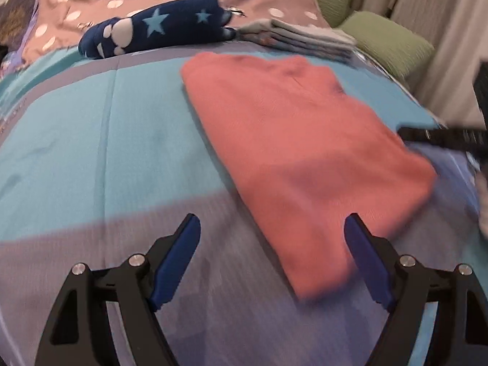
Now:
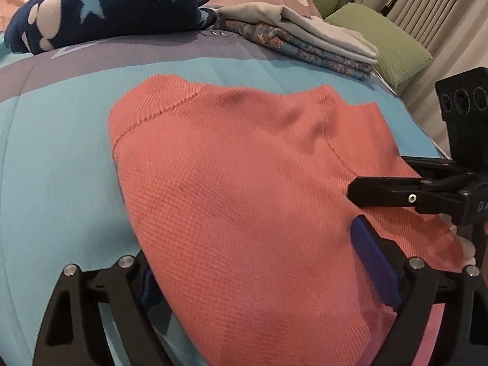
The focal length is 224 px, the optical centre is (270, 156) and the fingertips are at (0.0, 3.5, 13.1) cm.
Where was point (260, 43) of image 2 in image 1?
[264, 44]
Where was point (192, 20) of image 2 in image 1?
[219, 35]
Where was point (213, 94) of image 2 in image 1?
[229, 57]
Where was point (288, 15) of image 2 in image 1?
[277, 23]
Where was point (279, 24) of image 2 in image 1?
[272, 30]
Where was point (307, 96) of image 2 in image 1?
[283, 62]
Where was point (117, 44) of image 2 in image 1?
[174, 49]
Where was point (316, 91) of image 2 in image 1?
[290, 60]
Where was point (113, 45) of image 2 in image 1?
[171, 49]
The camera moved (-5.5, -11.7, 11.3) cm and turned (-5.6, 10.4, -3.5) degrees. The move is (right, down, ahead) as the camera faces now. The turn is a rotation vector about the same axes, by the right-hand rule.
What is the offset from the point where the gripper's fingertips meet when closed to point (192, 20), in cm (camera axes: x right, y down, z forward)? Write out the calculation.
Match in image 1: (219, 35)
Lens distortion: too large to triangulate
Depth ≈ 21.0 cm
Right of the camera ≈ -9.0 cm
Down from the camera ≈ -15.6 cm
From the fingertips = (right, down, depth) - fingertips = (-9.0, -15.6, 21.0) - (0.0, 3.5, 13.1) = (-9.0, -19.1, 7.9) cm
Between the fingers? no
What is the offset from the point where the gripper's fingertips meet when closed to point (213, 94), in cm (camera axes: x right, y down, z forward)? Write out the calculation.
Match in image 1: (229, 57)
Lens distortion: too large to triangulate
Depth ≈ 11.3 cm
Right of the camera ≈ -3.0 cm
Down from the camera ≈ -3.3 cm
From the fingertips = (right, down, depth) - fingertips = (-3.0, -3.3, 11.3) - (0.0, 3.5, 13.1) = (-3.0, -6.8, -1.8) cm
Between the fingers? no
